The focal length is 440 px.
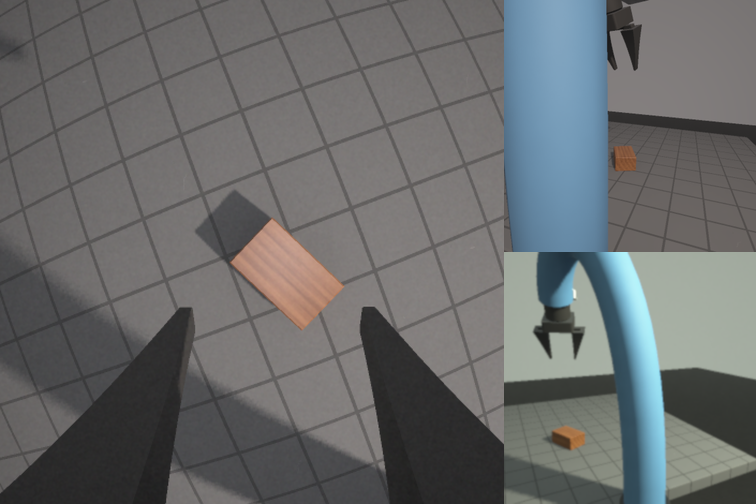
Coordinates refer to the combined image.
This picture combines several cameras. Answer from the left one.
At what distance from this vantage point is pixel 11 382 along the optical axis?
40.9 centimetres

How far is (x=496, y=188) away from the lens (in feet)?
1.220

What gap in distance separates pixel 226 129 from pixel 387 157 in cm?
14.8

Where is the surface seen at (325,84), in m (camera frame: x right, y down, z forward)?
(0.066, -0.154, 0.383)

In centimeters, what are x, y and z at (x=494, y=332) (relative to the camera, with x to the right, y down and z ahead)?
(23.1, 7.7, 37.3)

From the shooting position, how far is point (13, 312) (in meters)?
0.408

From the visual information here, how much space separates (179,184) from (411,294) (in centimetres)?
23.2

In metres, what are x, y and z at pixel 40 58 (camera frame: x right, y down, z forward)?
(-0.227, -0.204, 0.403)

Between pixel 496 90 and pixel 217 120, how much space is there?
0.277 m

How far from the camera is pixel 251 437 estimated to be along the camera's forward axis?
39.1 centimetres

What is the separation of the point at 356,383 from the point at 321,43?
319 millimetres

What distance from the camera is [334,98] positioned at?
382 millimetres

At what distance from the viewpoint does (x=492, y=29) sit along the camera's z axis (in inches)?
14.52

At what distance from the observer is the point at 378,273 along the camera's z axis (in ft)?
1.251

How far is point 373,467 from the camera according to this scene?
38.3 cm

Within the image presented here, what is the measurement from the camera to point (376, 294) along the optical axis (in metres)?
0.382
